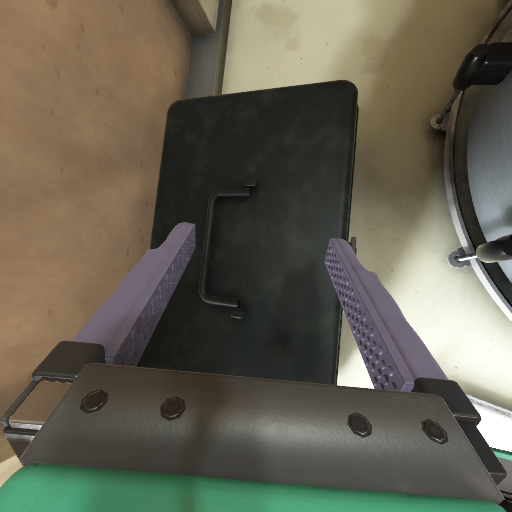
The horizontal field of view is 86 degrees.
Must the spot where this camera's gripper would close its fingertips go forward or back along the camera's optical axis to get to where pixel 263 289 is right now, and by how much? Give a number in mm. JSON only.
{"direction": "forward", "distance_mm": 80}

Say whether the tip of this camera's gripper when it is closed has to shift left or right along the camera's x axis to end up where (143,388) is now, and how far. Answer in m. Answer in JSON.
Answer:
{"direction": "left", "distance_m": 0.027}

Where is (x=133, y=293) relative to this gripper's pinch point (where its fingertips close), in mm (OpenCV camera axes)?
(-48, 21, -70)

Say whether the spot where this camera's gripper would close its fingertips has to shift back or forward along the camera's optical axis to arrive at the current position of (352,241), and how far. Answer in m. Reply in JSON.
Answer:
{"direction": "forward", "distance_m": 0.057}

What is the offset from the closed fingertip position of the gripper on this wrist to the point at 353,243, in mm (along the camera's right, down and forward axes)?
(77, -2, 57)

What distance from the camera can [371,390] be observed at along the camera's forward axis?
0.061m

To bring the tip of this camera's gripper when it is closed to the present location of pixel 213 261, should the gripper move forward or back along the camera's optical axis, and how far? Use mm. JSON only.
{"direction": "forward", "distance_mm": 98}

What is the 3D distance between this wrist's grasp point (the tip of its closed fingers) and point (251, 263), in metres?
0.088

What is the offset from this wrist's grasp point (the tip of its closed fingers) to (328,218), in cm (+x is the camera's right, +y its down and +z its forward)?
(5.9, -2.5, 6.8)

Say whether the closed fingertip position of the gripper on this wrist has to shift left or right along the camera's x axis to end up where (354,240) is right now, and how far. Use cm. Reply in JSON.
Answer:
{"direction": "right", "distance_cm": 7.8}

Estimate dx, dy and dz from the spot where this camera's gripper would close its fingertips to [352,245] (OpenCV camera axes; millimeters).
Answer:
(76, -1, 57)

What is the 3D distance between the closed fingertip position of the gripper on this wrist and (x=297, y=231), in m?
0.084

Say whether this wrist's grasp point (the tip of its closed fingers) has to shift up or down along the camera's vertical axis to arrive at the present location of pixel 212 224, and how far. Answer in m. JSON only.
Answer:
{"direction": "up", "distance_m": 0.023}

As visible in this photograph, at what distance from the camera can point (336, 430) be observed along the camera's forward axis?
53mm

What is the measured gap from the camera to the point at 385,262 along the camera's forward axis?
0.342m

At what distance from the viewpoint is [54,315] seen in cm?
26.7

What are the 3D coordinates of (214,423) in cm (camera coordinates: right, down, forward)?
(-0.8, 3.2, 5.1)
